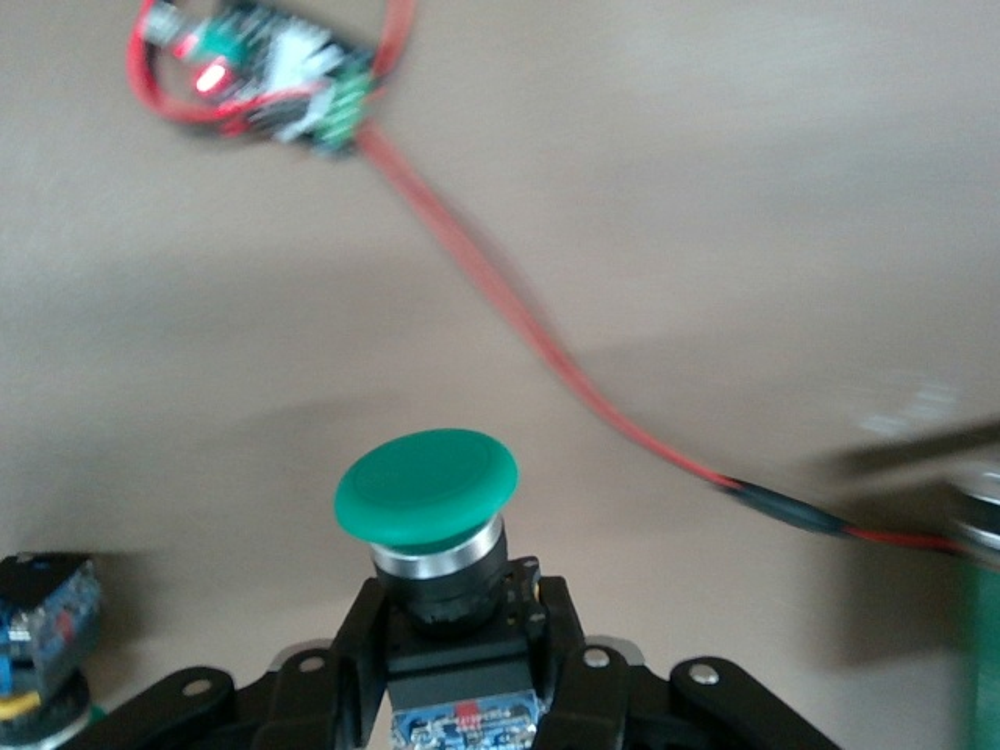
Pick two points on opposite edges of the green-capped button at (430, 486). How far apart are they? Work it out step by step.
True span ≈ 4.1 cm
Edges: (335, 513), (514, 464)
Apparent span = √((514 - 335)² + (513 - 464)²) = 186 px
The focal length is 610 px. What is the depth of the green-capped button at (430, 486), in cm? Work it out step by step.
Depth = focal length × true span / apparent span = 610 × 4.1 / 186 = 13.4 cm
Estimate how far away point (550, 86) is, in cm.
19.8
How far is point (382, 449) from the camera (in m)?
0.149
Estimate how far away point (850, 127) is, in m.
0.210
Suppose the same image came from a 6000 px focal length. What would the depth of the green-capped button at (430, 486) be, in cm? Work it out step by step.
Depth = focal length × true span / apparent span = 6000 × 4.1 / 186 = 132.3 cm
